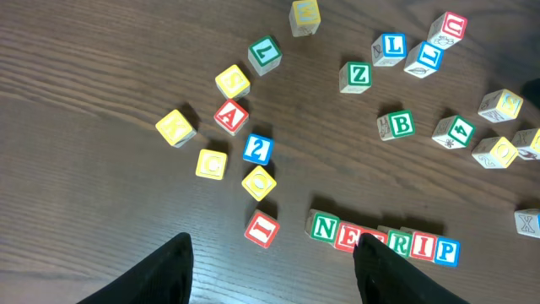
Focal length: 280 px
comparing the cube seen at <454, 130> and the yellow-faced block seen at <259, 184>, the one that's actually smaller is the yellow-faced block.
The way the yellow-faced block seen at <259, 184> must go, vertically in the frame, to land at the cube seen at <454, 130> is up.
Carrying the yellow-faced block seen at <259, 184> to the cube seen at <454, 130> means a horizontal move to the right in the frame.
To reach the yellowish block seen at <177, 131>, the cube seen at <454, 130> would have to move horizontally in the image, toward the left.
For the yellow-faced block seen at <259, 184> versus the yellowish block seen at <177, 131> in the camera frame, the vertical direction is down.
